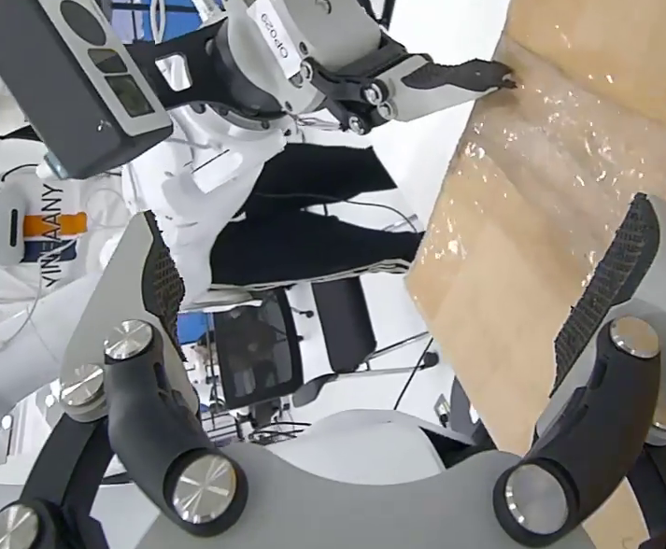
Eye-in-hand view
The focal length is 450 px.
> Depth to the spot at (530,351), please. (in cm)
16.9 centimeters
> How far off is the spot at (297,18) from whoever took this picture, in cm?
17.6 centimeters
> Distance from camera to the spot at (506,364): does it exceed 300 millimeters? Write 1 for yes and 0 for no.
0
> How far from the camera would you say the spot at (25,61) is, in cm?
15.3 centimeters
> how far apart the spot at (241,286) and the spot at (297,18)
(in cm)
91.0 centimeters
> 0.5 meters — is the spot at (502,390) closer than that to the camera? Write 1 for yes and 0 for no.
1
